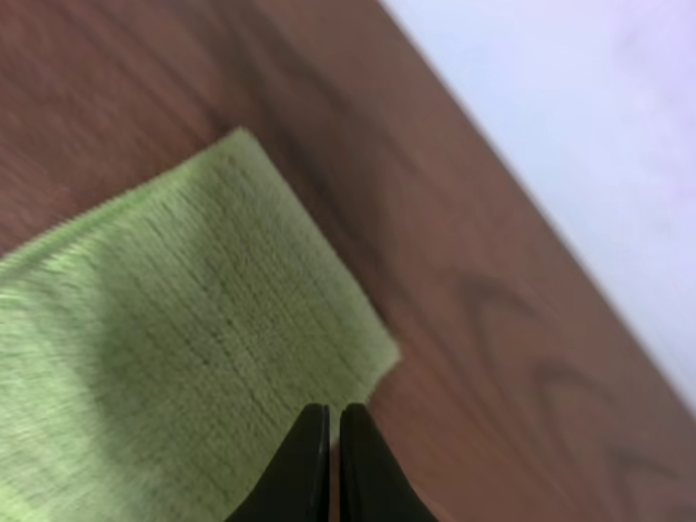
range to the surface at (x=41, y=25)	0.184 meters
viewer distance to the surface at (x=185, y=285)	0.202 meters
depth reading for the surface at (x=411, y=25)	0.302 meters
